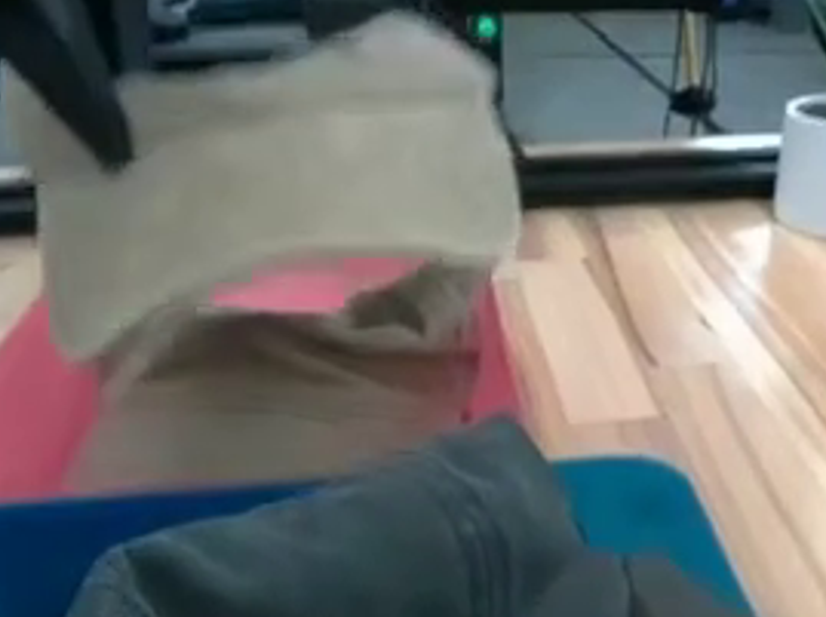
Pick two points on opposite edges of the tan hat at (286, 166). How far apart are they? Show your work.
Actual size ≈ 14.7 cm
Opposite edges: (39, 220), (495, 122)
Size in the image = √((495 - 39)² + (220 - 122)²) = 466 px
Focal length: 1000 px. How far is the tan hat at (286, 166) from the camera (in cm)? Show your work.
Distance = focal length × actual size / size in the image = 1000 × 14.7 / 466 = 31.5 cm
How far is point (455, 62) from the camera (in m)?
0.324
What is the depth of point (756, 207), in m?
0.729
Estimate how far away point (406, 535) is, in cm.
23.5
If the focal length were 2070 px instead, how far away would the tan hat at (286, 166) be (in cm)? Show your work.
Distance = focal length × actual size / size in the image = 2070 × 14.7 / 466 = 65.3 cm
